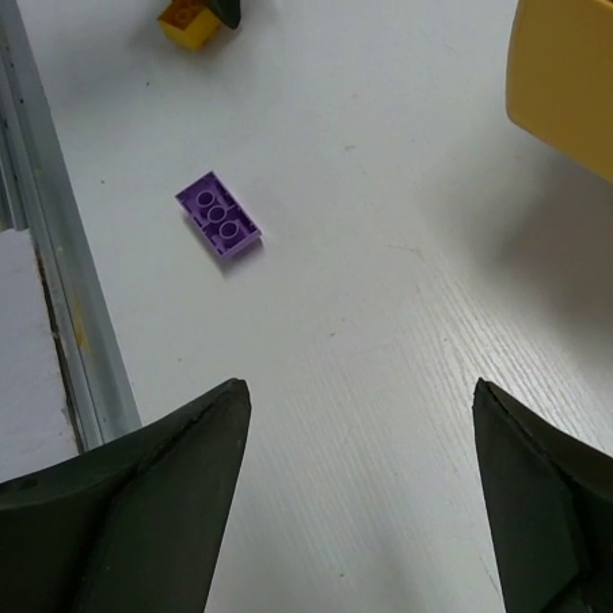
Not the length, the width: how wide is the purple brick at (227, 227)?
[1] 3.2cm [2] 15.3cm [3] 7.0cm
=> 1
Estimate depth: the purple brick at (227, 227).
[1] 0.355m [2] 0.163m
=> 1
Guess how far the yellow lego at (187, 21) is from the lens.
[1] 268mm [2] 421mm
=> 2
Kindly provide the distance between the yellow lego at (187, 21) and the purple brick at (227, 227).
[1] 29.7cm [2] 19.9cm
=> 2
